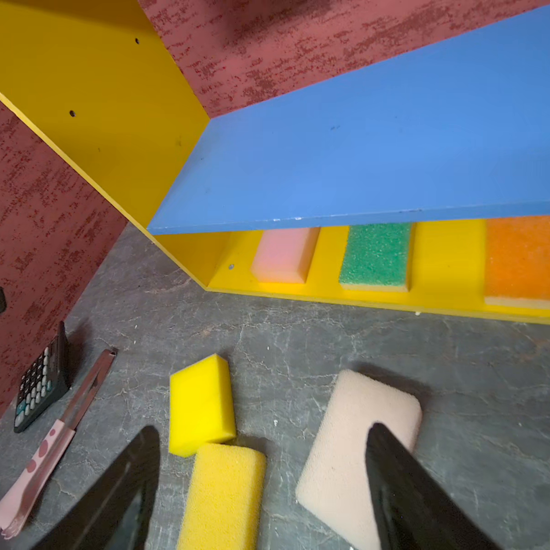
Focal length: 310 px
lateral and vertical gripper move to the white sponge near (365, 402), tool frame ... Right 10cm, down 13cm
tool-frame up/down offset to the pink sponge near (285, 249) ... Down 7cm
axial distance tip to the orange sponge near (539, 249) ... 18cm
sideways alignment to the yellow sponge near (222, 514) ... Left 3cm
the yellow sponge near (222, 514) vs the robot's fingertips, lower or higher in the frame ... Lower
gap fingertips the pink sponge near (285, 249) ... 31cm
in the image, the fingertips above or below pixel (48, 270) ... Below
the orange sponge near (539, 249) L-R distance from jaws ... Right 24cm
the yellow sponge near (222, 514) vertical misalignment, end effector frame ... Down 22cm
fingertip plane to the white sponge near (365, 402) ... 13cm
